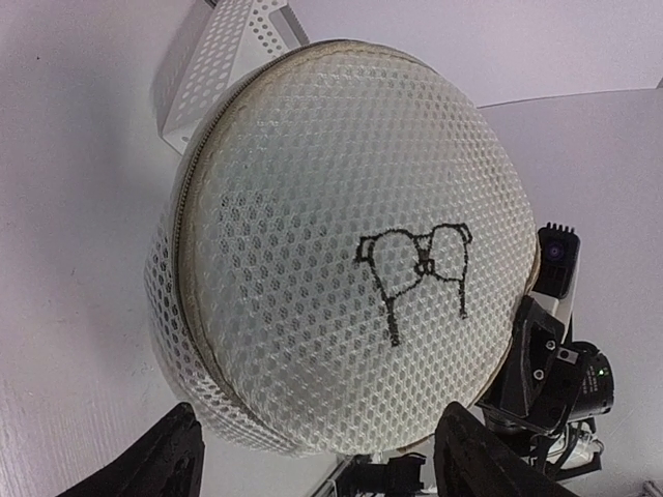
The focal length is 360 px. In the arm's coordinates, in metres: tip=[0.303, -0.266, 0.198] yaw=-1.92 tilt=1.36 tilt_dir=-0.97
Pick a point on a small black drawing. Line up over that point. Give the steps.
Small black drawing: at (425, 266)
Where the gripper would land: (313, 425)
Error right in the picture ≈ 0.010 m
Error up in the picture ≈ 0.049 m
Picture right, in the arm's axes = (cos(yaw), sin(yaw)) = (cos(-1.92), sin(-1.92)) = (-0.342, -0.940)
Picture up, in the arm's axes = (-sin(yaw), cos(yaw)) = (0.940, -0.342)
Move = error right * picture right + error up * picture up = 0.010 * (-0.342, -0.940) + 0.049 * (0.940, -0.342) = (0.043, -0.026) m
Target = tip + move = (0.303, -0.266) + (0.043, -0.026) = (0.346, -0.292) m
Distance to move = sqrt(0.043^2 + (-0.026)^2) = 0.050 m
Lined up to begin with (within 0.02 m)? 0.050 >= 0.02, so no
